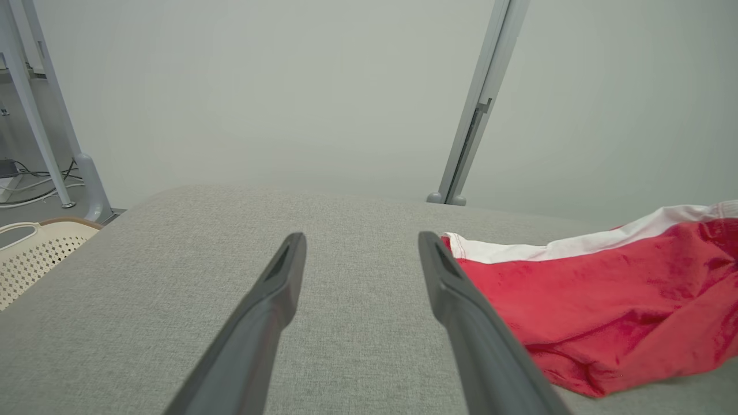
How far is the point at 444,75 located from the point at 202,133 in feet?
2.012

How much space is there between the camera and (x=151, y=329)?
0.217 meters

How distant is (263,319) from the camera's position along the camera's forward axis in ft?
0.230

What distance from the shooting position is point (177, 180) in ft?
2.542

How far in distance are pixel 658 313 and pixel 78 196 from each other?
1545 mm

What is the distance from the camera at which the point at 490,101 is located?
68.2cm

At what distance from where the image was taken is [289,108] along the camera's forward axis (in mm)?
682

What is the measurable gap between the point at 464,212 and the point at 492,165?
38.6 centimetres

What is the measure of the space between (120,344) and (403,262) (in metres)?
0.255

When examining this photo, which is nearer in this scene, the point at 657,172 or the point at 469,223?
the point at 469,223

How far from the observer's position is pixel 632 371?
0.674ft

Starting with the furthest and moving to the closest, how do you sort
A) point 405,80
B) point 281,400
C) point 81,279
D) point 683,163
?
1. point 683,163
2. point 405,80
3. point 81,279
4. point 281,400

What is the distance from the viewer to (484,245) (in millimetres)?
324

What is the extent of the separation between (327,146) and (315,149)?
34mm

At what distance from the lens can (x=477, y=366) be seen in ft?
0.203

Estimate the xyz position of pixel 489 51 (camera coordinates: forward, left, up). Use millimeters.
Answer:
(626, -269, 379)

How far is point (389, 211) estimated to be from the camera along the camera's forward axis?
1.391 feet

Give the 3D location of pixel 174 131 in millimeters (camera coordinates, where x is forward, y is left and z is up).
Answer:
(707, 497, 225)

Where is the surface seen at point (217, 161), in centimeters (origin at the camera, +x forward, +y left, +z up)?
(75.1, 40.7, 15.8)

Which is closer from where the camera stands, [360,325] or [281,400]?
[281,400]

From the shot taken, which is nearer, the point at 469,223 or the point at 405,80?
the point at 469,223

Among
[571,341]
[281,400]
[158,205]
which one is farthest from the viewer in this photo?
[158,205]

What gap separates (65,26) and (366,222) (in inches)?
31.98
